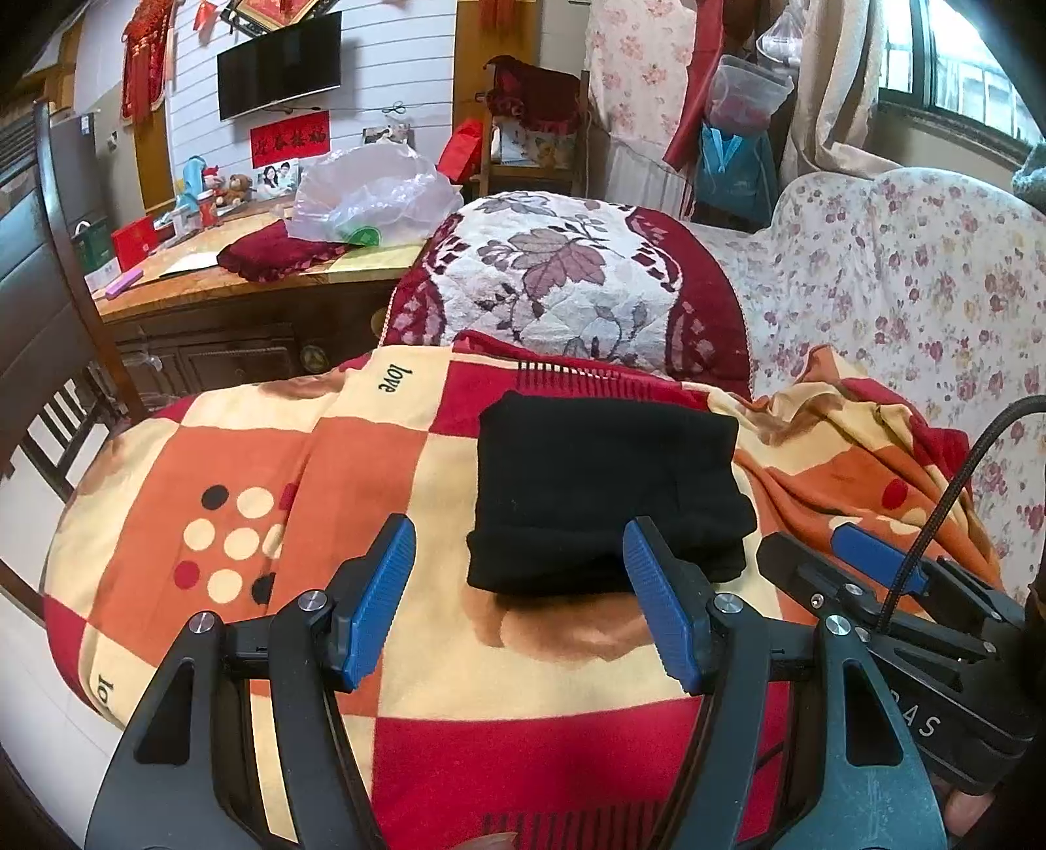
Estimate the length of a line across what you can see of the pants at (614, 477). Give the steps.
Physical span: about 14.2 cm
Edges: (607, 593), (619, 399)
Span in the image = sqrt((619 - 607)^2 + (593 - 399)^2) = 194 px
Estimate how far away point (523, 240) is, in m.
0.543
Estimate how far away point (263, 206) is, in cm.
137.1
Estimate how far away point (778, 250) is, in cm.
63.3
